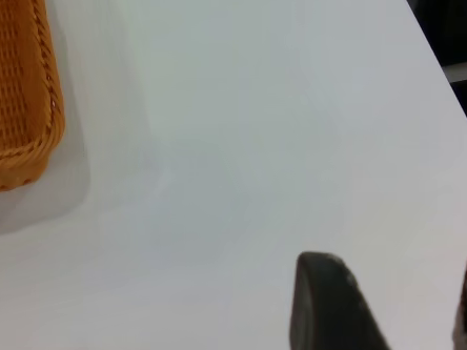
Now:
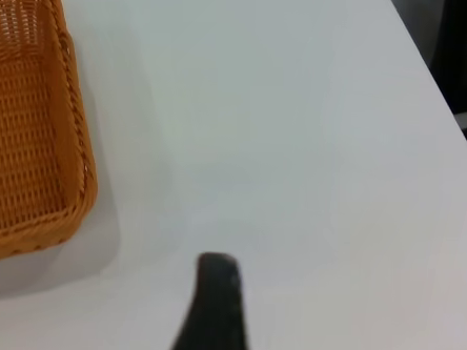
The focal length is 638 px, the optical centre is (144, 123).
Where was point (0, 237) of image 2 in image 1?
out of view
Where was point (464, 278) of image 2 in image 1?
[443, 219]
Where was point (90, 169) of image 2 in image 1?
[58, 105]
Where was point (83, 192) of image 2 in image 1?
[50, 127]
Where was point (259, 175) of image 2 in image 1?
[235, 116]
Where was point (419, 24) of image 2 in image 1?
out of view
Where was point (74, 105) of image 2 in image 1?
[41, 38]
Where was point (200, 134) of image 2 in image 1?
[175, 74]
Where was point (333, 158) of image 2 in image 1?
[312, 99]
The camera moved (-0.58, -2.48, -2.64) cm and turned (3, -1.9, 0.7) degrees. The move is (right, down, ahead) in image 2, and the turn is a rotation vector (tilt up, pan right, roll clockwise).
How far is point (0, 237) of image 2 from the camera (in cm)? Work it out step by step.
Same point in image 1: out of view, so can't triangulate
Estimated depth ≈ 46.1 cm
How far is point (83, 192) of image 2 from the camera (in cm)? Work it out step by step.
Same point in image 1: (50, 127)
Lens distortion: small
Corrected for the turn = (50, 127) rotated by (-3, 1.9, -0.7) degrees = (72, 161)
Disparity in y = 161 - 192 = -31 px
Pixels from centre = 161 - 123 = 38 px
Depth = (focal length * move down - pixels from centre * move ahead) / disparity = (638 * (-2.48) - 38 * (-2.64)) / (-31) = (-1582.24 - (-100.32)) / (-31) = -1481.92 / (-31) = 47.8 cm
